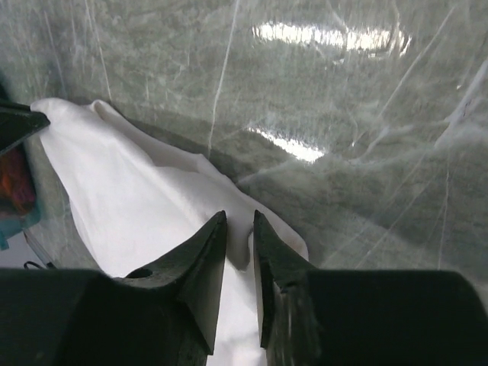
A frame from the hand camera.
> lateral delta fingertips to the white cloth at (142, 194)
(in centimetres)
It's 7.4 centimetres left.
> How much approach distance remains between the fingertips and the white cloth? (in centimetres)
5.2 centimetres in the pointing direction.
